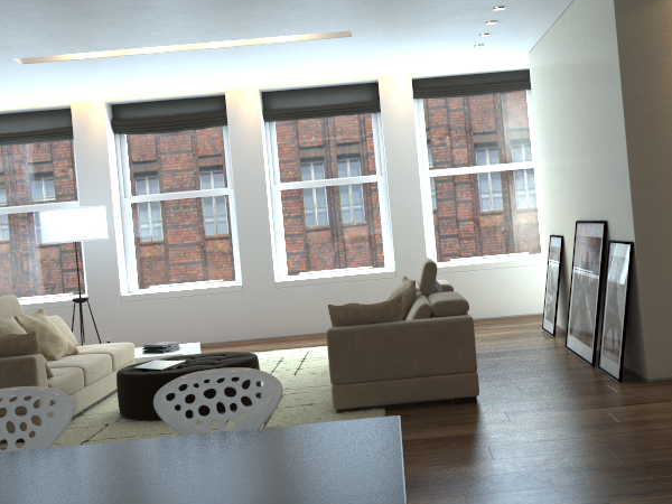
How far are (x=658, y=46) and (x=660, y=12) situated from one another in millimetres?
239

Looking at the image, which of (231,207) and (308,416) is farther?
(231,207)

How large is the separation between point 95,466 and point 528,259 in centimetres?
972

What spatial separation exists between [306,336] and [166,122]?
10.2ft

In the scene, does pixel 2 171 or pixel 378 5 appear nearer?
pixel 378 5

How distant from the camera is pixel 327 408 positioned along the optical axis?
7.02 m

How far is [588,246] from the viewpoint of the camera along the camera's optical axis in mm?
8230

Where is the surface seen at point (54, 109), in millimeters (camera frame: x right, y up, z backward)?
(-3420, 1745, -12338)

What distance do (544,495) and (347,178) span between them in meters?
8.16

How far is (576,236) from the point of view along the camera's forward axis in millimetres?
8808

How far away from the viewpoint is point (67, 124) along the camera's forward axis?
40.6ft

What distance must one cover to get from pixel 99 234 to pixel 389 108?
12.0ft

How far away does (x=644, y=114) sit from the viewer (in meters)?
6.83

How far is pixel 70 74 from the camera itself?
995 cm

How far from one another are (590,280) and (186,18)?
386 centimetres

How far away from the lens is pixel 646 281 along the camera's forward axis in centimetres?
686

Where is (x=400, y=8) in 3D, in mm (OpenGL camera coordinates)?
(522, 1978, -7984)

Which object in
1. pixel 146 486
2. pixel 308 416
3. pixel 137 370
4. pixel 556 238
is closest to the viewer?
pixel 146 486

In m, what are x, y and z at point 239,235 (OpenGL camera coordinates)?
(-1.15, 0.20, -12.03)

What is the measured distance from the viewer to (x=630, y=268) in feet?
22.7

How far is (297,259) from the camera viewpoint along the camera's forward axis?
486 inches

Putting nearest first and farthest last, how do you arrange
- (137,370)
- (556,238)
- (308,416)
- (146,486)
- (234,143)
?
(146,486) → (308,416) → (137,370) → (556,238) → (234,143)
